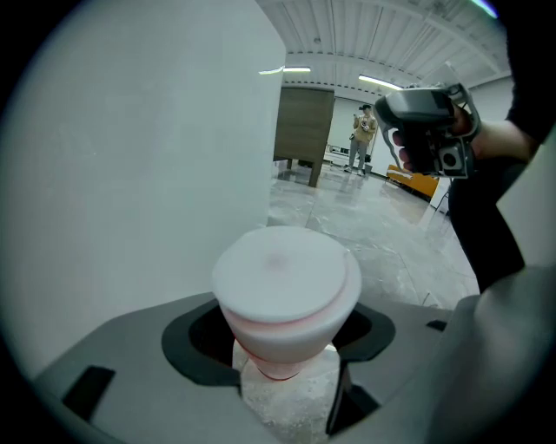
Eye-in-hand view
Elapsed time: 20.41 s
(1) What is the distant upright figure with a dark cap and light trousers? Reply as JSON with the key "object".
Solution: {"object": "person"}
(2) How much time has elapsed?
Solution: 20.41 s
(3) Now determine: the spot at pixel x=377, y=232 or the person at x=358, y=138, which is farther from the camera?
Solution: The person at x=358, y=138.
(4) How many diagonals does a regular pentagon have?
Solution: A regular pentagon has five diagonals.
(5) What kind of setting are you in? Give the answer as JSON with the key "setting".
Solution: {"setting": "large indoor room with a shiny pale floor"}
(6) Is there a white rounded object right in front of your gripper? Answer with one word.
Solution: Yes
